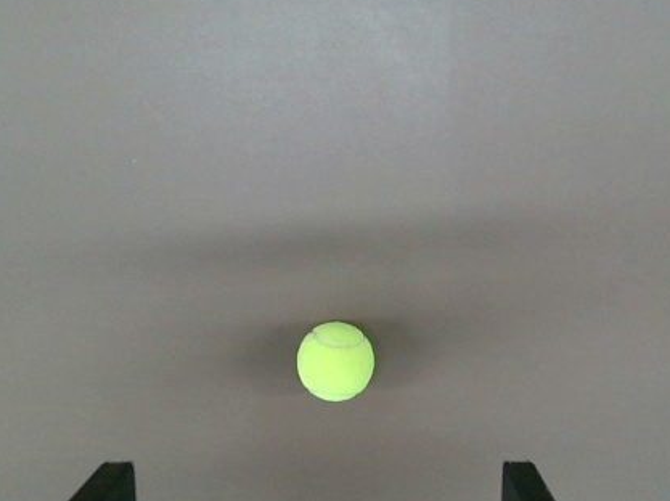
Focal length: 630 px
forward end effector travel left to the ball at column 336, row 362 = 0.312 metres
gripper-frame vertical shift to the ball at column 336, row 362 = down by 0.060 metres
